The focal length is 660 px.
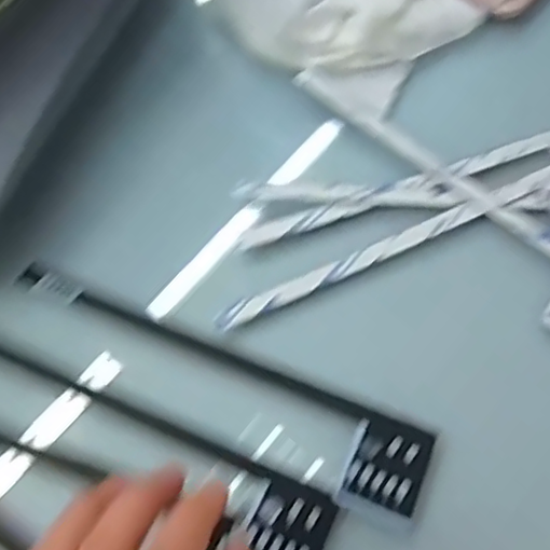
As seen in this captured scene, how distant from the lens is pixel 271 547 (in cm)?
29.9

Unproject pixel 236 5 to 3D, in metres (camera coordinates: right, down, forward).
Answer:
(-0.022, -0.161, 0.395)

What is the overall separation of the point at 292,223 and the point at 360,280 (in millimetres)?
48

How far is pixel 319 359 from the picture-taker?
0.34 metres

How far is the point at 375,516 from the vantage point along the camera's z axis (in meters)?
0.30

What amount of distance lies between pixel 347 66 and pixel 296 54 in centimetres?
3.2

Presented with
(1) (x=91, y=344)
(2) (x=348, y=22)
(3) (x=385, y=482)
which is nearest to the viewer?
(3) (x=385, y=482)

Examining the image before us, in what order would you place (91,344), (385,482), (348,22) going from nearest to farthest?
(385,482) < (91,344) < (348,22)

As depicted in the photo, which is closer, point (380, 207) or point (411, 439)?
point (411, 439)

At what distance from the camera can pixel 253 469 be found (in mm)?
314

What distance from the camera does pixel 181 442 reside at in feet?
1.06

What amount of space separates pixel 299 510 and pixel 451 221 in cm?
16.6

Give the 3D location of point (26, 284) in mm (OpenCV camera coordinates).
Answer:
(-123, 4, 358)

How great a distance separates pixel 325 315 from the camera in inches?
13.52

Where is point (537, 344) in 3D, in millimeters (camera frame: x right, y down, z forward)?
(135, 36, 327)

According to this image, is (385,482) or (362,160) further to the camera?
(362,160)

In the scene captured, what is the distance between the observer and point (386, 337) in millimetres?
340

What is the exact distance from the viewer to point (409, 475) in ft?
1.01

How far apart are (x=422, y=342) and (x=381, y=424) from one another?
0.05 meters

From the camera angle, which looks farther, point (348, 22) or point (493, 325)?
point (348, 22)

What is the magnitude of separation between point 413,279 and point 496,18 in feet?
0.62

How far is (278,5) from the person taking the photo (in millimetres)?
396

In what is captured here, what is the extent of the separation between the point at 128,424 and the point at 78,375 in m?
0.04
